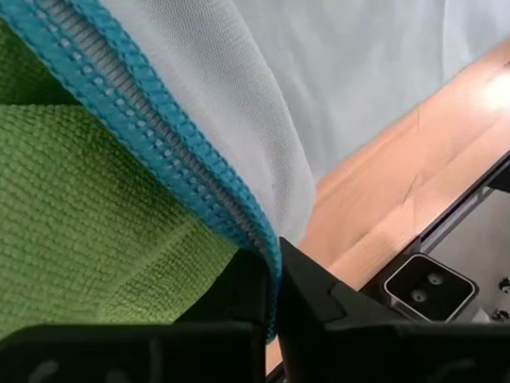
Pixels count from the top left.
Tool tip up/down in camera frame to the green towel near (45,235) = up
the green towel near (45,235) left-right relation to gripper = left
